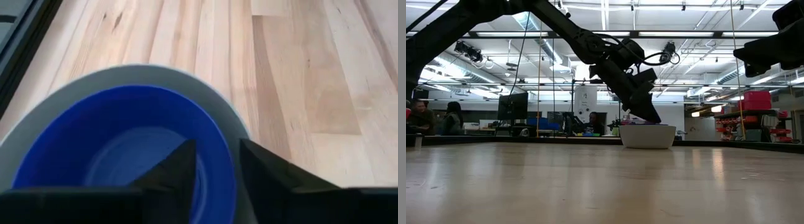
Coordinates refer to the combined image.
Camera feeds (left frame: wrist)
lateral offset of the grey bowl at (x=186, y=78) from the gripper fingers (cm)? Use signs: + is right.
-2.2
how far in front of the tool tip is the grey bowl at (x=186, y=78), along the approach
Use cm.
6.8
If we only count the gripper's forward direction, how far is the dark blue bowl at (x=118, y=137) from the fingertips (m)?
0.063
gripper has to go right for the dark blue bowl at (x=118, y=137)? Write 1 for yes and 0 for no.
0
